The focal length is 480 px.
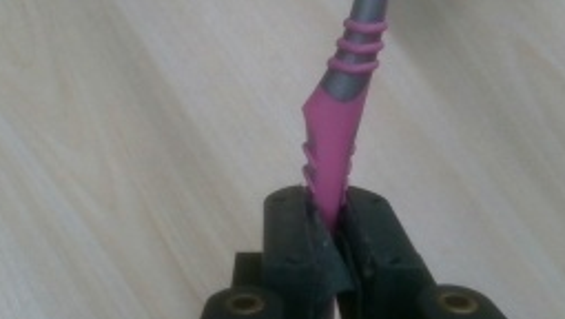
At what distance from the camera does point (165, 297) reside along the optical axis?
7.48 inches

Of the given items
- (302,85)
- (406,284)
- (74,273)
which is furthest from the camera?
(302,85)

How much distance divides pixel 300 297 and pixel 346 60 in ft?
0.135

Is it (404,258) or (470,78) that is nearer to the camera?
(404,258)

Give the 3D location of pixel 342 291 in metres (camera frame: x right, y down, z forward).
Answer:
(0.011, 0.023, 0.084)

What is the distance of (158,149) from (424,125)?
0.117 meters

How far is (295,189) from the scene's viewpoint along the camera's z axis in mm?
104

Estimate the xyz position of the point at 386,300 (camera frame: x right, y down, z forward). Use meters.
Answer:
(0.016, 0.022, 0.074)

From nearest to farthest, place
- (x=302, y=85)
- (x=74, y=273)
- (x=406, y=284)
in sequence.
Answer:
(x=406, y=284) → (x=74, y=273) → (x=302, y=85)

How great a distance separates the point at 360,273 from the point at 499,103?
170 millimetres

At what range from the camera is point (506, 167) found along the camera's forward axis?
0.694 feet

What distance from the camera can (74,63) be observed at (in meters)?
0.217

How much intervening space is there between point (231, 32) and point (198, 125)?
0.156 ft

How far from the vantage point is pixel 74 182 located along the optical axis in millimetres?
202

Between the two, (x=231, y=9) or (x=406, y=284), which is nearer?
(x=406, y=284)

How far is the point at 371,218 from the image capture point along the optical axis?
0.089m

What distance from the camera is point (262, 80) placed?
21.9 cm

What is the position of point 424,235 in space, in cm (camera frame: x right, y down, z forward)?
(6.0, 3.2, 20.2)

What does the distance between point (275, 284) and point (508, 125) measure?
0.179 metres

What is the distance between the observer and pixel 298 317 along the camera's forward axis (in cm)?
7.5

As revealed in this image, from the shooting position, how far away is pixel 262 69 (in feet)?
0.723

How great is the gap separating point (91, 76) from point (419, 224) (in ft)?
0.516

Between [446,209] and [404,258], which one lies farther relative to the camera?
[446,209]
